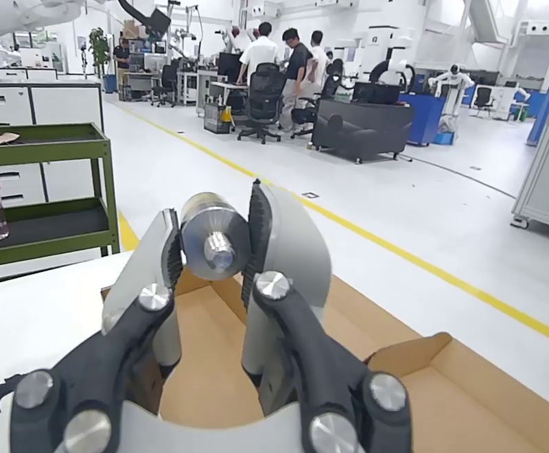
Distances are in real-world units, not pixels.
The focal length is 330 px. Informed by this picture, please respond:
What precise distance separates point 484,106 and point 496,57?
30.72 inches

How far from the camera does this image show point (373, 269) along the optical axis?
1.75 m

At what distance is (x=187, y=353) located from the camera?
19.41 inches

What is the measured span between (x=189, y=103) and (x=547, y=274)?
5464mm

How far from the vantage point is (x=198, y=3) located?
569.8 cm

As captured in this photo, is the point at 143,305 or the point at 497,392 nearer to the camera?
the point at 143,305

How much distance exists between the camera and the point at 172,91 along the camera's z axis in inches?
217.70

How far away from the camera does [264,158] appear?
10.889ft

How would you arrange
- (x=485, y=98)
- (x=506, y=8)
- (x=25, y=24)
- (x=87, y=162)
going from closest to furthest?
1. (x=25, y=24)
2. (x=87, y=162)
3. (x=506, y=8)
4. (x=485, y=98)

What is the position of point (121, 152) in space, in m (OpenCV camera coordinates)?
(-1.598, -0.777, 3.199)

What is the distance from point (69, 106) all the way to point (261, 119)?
8.543 ft

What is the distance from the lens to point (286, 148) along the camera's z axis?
12.326 ft

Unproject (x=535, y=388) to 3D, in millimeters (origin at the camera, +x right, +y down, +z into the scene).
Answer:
(898, 556, 1196)

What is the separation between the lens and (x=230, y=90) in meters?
4.22

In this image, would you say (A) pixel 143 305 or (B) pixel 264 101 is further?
(B) pixel 264 101

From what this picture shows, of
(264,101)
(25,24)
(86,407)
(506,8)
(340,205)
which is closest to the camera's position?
(86,407)

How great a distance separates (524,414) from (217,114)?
4337 mm

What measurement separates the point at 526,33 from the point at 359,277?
5.09m

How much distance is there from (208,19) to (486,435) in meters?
6.92

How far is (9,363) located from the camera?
1.426 feet

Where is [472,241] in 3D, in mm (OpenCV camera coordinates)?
(1190, 87, 2108)

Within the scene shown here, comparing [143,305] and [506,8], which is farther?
[506,8]

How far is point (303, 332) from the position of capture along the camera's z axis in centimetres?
8.2
